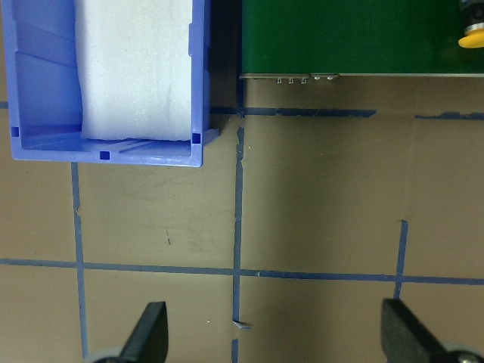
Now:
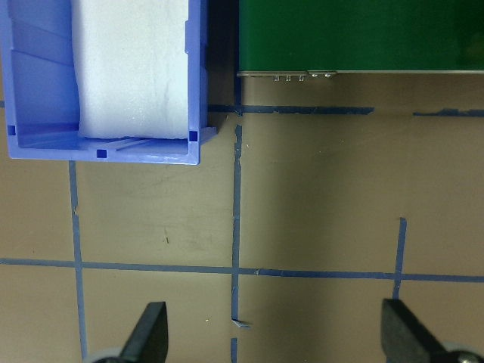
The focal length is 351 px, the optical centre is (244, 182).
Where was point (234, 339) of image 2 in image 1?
[235, 341]
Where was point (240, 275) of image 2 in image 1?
[241, 277]
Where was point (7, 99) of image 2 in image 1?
[10, 100]
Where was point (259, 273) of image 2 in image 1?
[260, 274]
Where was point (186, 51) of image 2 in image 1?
[189, 53]
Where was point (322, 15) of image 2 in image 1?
[325, 18]
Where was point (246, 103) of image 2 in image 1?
[248, 105]
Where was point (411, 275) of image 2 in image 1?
[412, 277]
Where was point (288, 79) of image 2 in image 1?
[291, 81]
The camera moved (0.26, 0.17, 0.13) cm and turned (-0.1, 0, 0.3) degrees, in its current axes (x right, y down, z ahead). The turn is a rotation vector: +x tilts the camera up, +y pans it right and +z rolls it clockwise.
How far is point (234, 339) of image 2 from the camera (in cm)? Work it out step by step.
Match in image 1: (235, 341)
Lens distortion: small
Without the rotation = (235, 341) rotated by (0.1, 0, -0.3) degrees = (236, 340)
Parallax in x = 236 − 234 = 2 px, too small to triangulate
Depth by eye ≈ 54.9 cm
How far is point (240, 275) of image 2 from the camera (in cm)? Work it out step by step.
Match in image 1: (241, 277)
Lens distortion: small
Without the rotation = (241, 277) rotated by (0.1, 0, -0.3) degrees = (241, 276)
Parallax in x = 241 − 240 = 1 px, too small to triangulate
Depth by eye ≈ 52.9 cm
